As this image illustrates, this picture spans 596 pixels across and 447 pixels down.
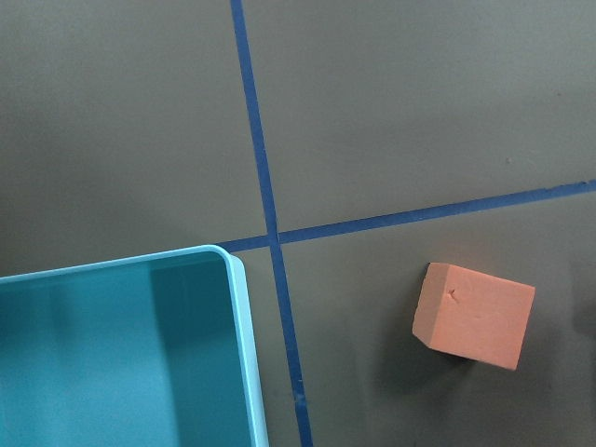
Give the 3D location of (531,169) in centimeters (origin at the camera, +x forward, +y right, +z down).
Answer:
(37.3, 20.1, -4.9)

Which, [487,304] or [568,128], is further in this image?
[568,128]

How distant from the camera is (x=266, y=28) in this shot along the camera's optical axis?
0.383 m

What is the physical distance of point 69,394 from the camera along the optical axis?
0.374 metres

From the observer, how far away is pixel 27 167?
1.264 ft

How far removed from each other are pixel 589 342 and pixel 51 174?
0.490 m

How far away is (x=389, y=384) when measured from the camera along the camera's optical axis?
14.55 inches

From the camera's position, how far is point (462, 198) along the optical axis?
0.373 m

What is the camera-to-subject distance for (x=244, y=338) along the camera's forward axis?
0.936 ft

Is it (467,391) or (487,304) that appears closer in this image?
(487,304)

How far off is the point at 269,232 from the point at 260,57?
0.155 metres

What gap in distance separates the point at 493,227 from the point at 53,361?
1.307 feet

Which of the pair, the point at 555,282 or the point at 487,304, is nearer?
the point at 487,304

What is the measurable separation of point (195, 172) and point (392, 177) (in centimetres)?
17.3

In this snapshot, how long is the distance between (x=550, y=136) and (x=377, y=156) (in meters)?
0.150

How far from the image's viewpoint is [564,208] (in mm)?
371

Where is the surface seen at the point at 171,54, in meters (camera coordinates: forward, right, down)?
(0.385, -0.112, -0.152)

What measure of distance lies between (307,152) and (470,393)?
0.818ft

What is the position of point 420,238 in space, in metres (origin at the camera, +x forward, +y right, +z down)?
(0.373, 0.106, 0.012)

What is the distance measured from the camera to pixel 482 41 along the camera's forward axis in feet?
1.237

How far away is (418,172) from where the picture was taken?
375 mm
